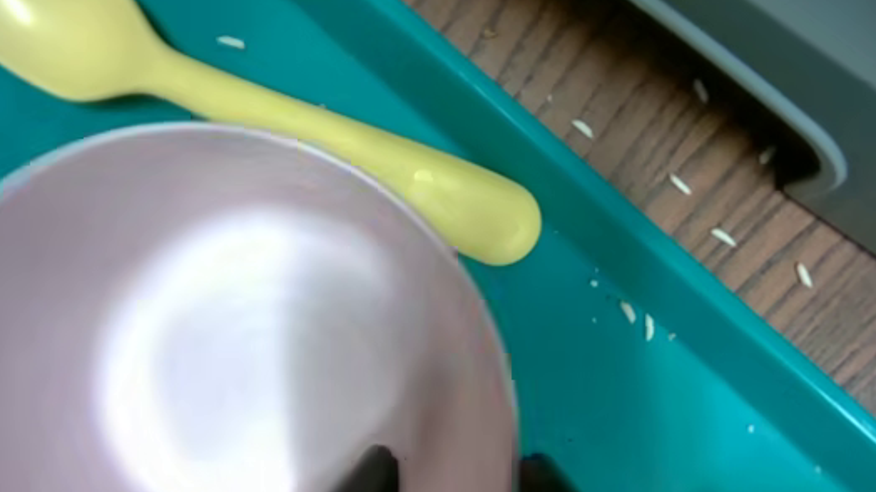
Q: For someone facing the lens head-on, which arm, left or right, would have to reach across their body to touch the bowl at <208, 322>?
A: Left.
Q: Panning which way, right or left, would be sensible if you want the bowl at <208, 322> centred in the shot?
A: Left.
